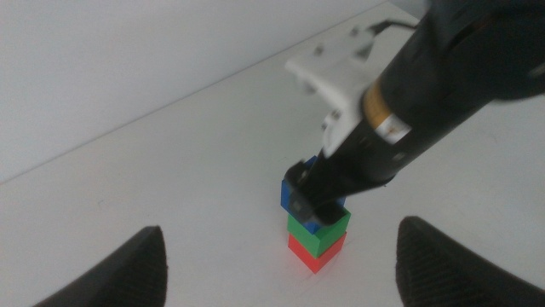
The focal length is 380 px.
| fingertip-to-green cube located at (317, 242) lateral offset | right: 42 mm |
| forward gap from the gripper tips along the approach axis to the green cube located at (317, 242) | 236 mm |
